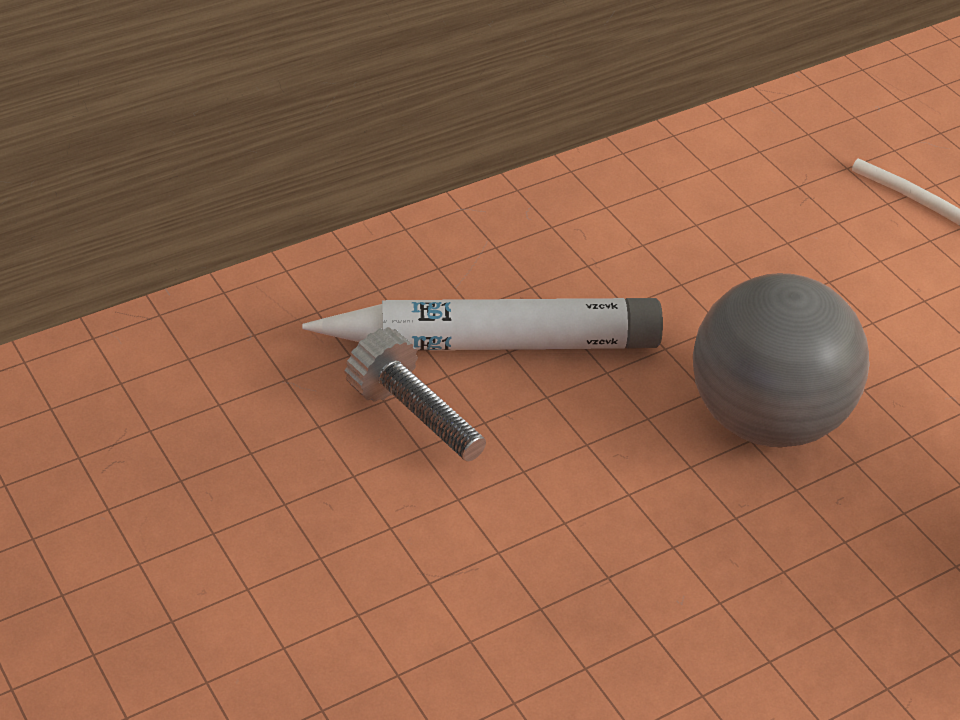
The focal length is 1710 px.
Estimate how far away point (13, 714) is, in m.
0.482
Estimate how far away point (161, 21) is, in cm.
182.2
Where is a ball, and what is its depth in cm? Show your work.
Location: (781, 360)
Edge pixels: (693, 360), (868, 360)
Size in pixels = 868 - 693 = 175 px
Actual size ≈ 5.5 cm
Distance from the camera = focal length * actual size / size in pixels = 1710 * 5.5 / 175 = 53.7 cm
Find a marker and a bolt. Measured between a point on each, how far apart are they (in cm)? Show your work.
Marker: pixel (506, 323), depth ≈ 58.3 cm
Bolt: pixel (394, 376), depth ≈ 56.1 cm
Gap across the image ≈ 4.1 cm
Depth gap = 58.3 - 56.1 = 2.2 cm
Straight-line distance = sqrt(gap across the image^2 + depth gap^2) = sqrt(4.1^2 + 2.2^2) = 4.7 cm
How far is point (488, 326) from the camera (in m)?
0.582
